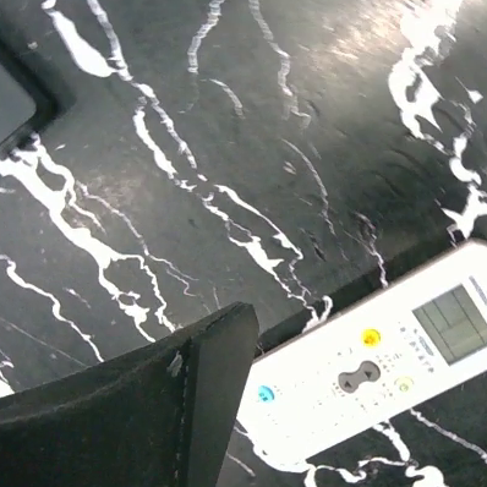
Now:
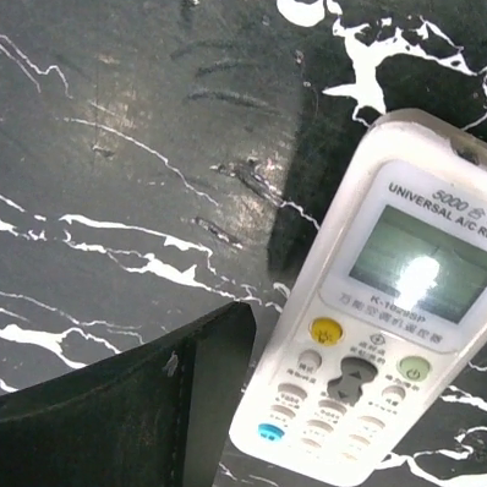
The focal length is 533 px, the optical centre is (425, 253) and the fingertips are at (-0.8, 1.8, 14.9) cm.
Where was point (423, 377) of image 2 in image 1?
[407, 392]
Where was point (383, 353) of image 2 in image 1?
[393, 366]
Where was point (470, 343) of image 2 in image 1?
[445, 384]
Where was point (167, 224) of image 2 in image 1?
[288, 226]
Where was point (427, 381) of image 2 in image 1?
[406, 397]
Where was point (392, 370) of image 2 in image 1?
[390, 380]
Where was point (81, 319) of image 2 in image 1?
[152, 253]
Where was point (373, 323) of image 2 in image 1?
[403, 345]
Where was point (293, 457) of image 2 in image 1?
[264, 421]
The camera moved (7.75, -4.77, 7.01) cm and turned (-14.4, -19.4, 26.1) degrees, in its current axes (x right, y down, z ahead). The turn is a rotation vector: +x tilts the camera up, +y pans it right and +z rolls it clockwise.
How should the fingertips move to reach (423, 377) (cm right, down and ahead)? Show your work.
In image 1: (407, 392)
Lens distortion: small
Corrected for the turn = (407, 392) rotated by (14.4, 19.4, -26.1) degrees = (621, 214)
Shift in x = 621 - 423 = 198 px
Pixels from centre = 621 - 425 = 196 px
Depth = (focal length · move right - pixels from centre · move ahead) / shift = (533 · 7.75 - 196 · 7.01) / 198 = (4130.75 - 1373.96) / 198 = 2756.79 / 198 = 13.9 cm
Right of the camera = (x - centre x) · depth / focal length = (423 - 425) · 13.9 / 533 = -0.1 cm
Down from the camera = (y - centre y) · depth / focal length = (377 - 253) · 13.9 / 533 = 3.2 cm
From the fingertips = (right, down, depth) - fingertips = (-0.1, 3.2, 13.9) - (-0.8, 1.8, 14.9) = (0.7, 1.4, -1.0) cm
Is that point where the fingertips would close? yes
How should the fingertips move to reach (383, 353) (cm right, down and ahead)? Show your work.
In image 1: (393, 366)
Lens distortion: small
Corrected for the turn = (393, 366) rotated by (14.4, 19.4, -26.1) degrees = (595, 197)
Shift in x = 595 - 383 = 212 px
Pixels from centre = 595 - 425 = 170 px
Depth = (focal length · move right - pixels from centre · move ahead) / shift = (533 · 7.75 - 170 · 7.01) / 212 = (4130.75 - 1191.7) / 212 = 2939.05 / 212 = 13.9 cm
Right of the camera = (x - centre x) · depth / focal length = (383 - 425) · 13.9 / 533 = -1.1 cm
Down from the camera = (y - centre y) · depth / focal length = (353 - 253) · 13.9 / 533 = 2.6 cm
From the fingertips = (right, down, depth) - fingertips = (-1.1, 2.6, 13.9) - (-0.8, 1.8, 14.9) = (-0.3, 0.8, -1.0) cm
Is that point where the fingertips would close? yes
